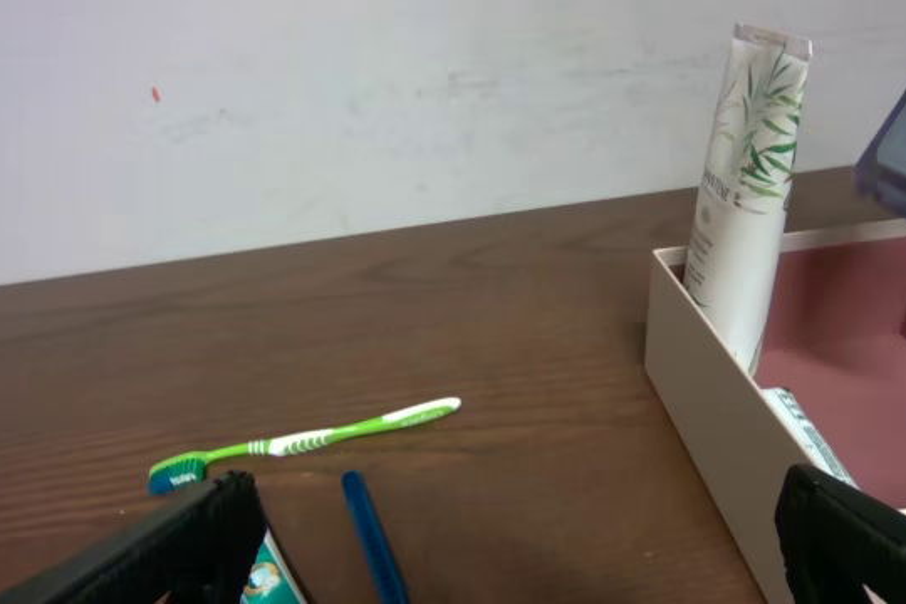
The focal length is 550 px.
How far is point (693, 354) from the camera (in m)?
0.282
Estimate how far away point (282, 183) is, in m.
0.564
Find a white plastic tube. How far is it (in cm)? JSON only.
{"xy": [739, 227], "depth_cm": 25.8}
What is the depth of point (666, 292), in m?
0.311
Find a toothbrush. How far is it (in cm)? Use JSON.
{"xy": [178, 470], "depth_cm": 31.5}
